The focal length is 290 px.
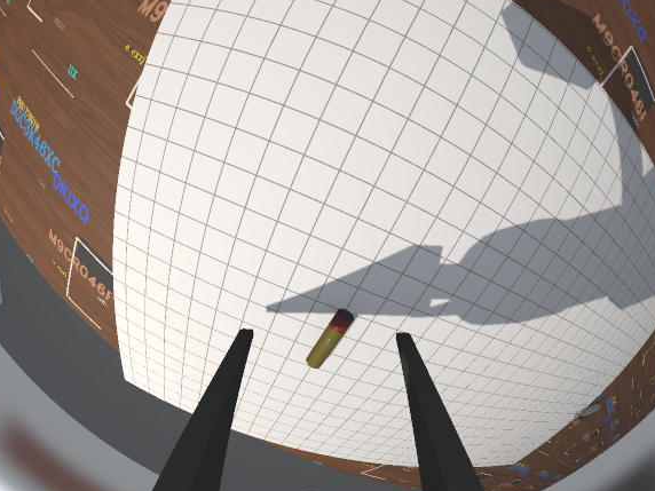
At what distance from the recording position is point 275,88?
0.11 metres

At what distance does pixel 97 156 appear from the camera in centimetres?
12.6

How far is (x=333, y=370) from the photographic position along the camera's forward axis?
0.18 metres

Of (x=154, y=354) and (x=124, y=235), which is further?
(x=154, y=354)

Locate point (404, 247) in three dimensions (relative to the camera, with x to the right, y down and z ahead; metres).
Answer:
(0.039, 0.001, 0.139)

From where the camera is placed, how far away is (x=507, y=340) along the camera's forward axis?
0.16 meters

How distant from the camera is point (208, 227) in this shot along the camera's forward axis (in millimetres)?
140

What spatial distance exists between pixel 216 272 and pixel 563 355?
0.28 m

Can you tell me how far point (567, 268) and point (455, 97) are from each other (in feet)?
0.43

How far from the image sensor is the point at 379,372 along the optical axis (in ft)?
0.58

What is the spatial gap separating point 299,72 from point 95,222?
0.16 metres

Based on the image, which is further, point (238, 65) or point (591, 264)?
point (591, 264)

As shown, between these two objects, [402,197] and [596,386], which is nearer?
[402,197]

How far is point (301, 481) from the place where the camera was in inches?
78.16

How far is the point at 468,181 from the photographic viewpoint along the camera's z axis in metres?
0.12

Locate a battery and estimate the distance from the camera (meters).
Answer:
(330,338), 0.153 meters

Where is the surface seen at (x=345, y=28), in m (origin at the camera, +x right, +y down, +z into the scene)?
(0.007, -0.094, 0.098)

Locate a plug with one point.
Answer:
(589, 410)

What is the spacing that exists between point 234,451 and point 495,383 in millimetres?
2381
